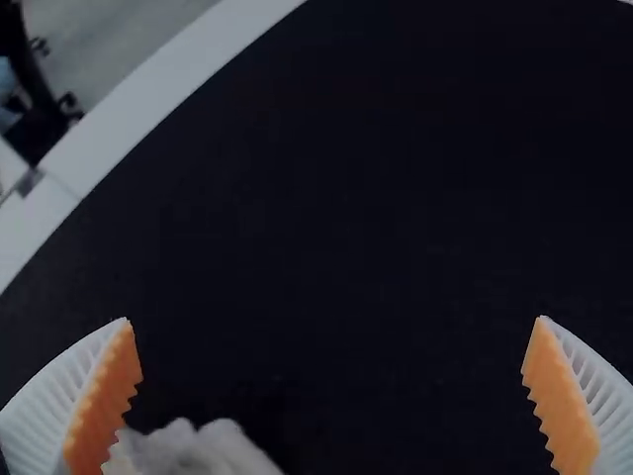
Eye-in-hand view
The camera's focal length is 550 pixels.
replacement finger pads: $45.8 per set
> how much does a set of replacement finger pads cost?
a set costs $45.8.
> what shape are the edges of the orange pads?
jagged, like saw teeth
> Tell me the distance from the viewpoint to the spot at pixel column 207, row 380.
Approx. 34.4 centimeters.
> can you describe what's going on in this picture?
a gripper with two ribbed white fingers and orange jagged pads is held open over a dark surface. something pale and crumpled sits near the left finger at the bottom. a light-coloured edge runs across the top left, with a blurry bit of floor beyond it.
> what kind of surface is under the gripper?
it's a plain, very dark surface with a pale border.
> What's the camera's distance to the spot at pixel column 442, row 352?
Approx. 30.6 centimeters.
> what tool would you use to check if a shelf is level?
a spirit level
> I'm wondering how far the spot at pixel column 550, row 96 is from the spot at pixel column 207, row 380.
Approx. 35.1 centimeters.
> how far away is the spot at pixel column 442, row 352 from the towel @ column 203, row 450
Approx. 15.1 centimeters.
